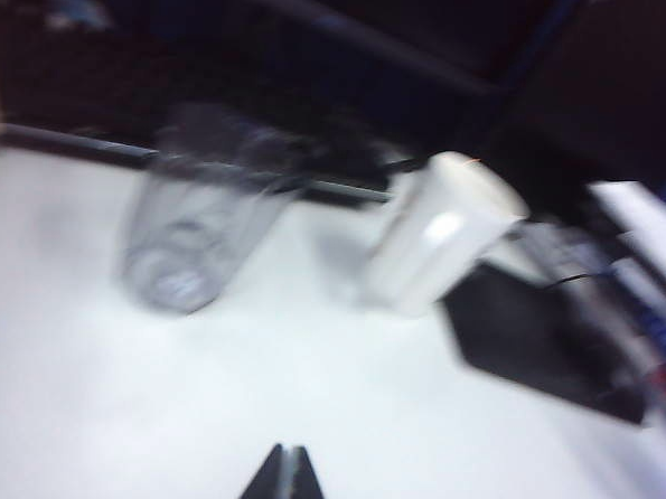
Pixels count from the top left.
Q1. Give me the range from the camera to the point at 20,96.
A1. It's roughly 12.8 inches from the lens.

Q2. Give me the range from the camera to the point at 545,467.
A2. It's roughly 15.1 inches from the lens.

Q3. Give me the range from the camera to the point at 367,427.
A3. It's roughly 12.5 inches from the lens.

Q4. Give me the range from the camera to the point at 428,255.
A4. It's roughly 15.4 inches from the lens.

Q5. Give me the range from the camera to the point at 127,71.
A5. It's roughly 15.9 inches from the lens.

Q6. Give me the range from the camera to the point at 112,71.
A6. It's roughly 15.5 inches from the lens.

